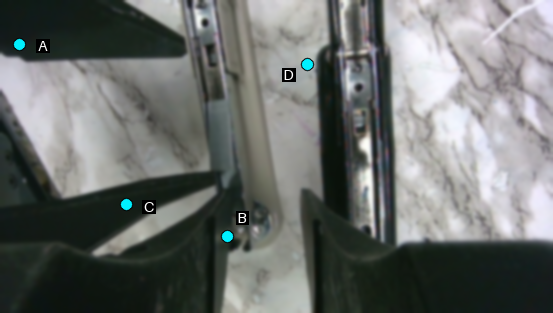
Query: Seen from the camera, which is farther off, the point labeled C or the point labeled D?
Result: point labeled D
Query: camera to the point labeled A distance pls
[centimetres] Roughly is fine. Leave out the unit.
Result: 11
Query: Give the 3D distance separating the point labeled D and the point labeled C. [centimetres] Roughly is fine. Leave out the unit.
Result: 11
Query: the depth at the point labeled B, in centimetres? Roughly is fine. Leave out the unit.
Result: 13
